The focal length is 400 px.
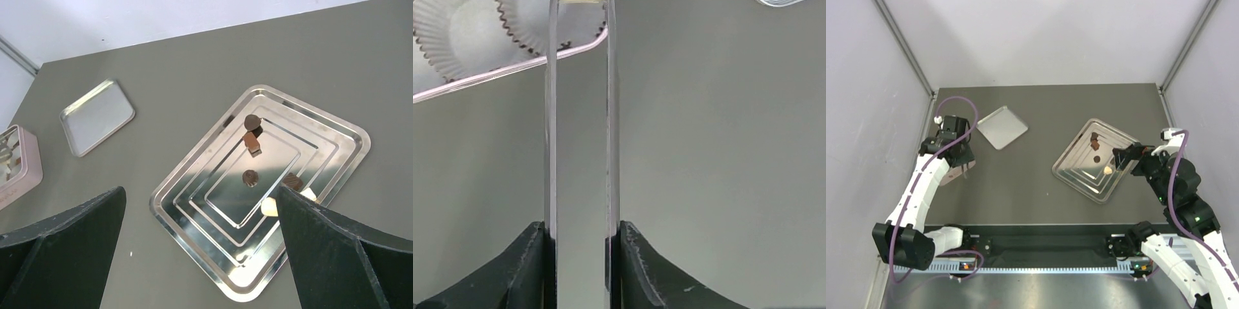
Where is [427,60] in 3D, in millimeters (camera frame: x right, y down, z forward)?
(-120, -59, 240)

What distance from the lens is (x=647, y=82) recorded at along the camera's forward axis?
0.296 m

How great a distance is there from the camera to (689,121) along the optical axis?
12.08 inches

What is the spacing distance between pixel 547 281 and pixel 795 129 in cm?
25.6

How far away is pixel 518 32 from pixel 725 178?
0.190 meters

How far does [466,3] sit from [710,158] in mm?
205

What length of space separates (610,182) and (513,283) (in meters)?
0.226

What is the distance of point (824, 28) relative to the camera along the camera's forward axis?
30.2 cm

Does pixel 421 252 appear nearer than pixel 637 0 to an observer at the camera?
No

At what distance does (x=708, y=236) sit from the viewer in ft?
1.088

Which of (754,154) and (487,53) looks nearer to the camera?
(487,53)

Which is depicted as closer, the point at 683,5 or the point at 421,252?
the point at 683,5

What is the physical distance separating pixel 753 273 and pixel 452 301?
12.53 inches

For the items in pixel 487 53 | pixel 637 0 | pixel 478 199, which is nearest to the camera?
pixel 487 53

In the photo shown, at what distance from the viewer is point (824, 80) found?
0.311 m

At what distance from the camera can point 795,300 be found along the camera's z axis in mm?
356

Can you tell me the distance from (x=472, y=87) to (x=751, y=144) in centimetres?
21.5

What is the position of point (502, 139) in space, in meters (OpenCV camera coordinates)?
(-0.088, -0.011, 0.294)

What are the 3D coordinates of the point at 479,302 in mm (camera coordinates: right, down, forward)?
(-27, 28, 72)

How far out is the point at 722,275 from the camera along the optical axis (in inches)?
13.47

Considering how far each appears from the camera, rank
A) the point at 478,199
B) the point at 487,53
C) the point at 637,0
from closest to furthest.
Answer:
the point at 487,53, the point at 637,0, the point at 478,199

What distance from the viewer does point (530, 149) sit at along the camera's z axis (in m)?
0.298

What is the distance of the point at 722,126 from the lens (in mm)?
311
